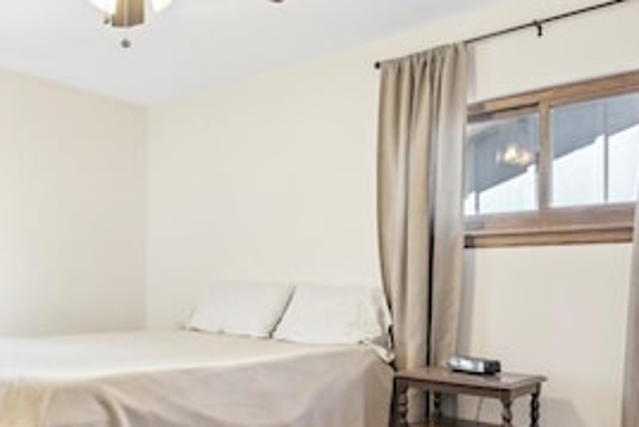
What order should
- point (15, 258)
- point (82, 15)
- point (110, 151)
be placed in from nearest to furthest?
point (82, 15), point (15, 258), point (110, 151)

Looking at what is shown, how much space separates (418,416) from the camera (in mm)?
2877

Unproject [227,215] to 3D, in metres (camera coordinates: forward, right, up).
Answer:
(3.97, -0.62, -0.03)

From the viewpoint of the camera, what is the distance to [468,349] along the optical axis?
2.93 m

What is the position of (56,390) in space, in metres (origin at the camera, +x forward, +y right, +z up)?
(1.60, -0.75, -0.50)

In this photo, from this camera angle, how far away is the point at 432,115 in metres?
3.09

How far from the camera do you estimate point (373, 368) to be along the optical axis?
288cm

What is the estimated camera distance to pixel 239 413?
2.18 metres

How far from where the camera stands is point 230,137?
402 cm

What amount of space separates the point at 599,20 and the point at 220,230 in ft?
7.69

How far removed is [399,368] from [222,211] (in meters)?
1.64

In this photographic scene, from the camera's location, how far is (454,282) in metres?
2.92

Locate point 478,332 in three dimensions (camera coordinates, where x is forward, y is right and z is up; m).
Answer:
(2.92, 0.72, -0.57)

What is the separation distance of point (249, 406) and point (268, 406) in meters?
0.11

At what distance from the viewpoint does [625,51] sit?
2.73m

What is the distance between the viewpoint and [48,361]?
2.07m

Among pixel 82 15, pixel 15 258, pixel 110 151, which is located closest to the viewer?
pixel 82 15

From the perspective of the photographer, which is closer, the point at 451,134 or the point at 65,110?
the point at 451,134

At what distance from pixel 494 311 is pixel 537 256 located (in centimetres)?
31

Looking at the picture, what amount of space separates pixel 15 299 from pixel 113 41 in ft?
5.32

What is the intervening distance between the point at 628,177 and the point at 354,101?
1.40 metres

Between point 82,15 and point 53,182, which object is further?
point 53,182
